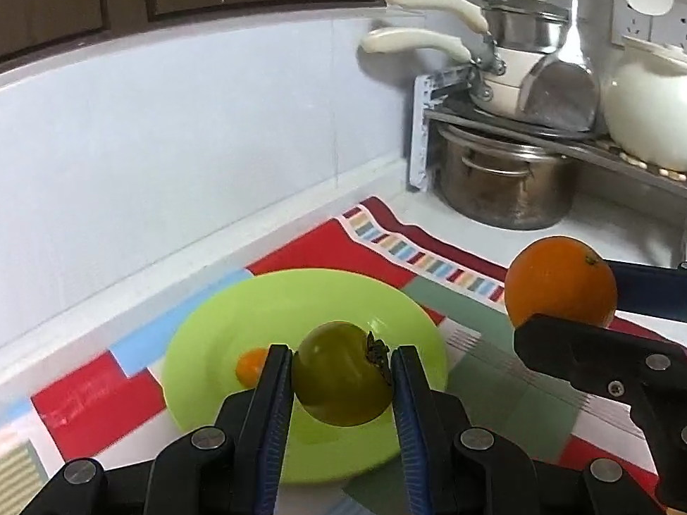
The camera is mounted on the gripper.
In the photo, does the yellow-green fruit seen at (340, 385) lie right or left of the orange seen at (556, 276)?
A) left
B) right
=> A
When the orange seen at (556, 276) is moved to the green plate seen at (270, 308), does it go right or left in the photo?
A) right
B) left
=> B
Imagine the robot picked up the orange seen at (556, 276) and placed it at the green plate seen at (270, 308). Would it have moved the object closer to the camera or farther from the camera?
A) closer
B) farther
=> B
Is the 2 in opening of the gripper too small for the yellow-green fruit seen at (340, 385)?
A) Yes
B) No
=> B
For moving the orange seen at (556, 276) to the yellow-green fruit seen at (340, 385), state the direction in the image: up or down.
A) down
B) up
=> A
